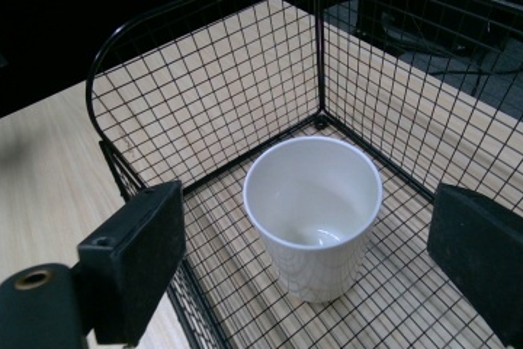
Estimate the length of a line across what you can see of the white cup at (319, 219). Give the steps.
Real size ≈ 6.6 cm
Edge pixels: (243, 194), (367, 235)
Apparent size = √((367 − 243)² + (235 − 194)²) = 131 px
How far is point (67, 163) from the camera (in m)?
0.365
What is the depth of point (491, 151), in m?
0.296
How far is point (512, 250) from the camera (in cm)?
6.5
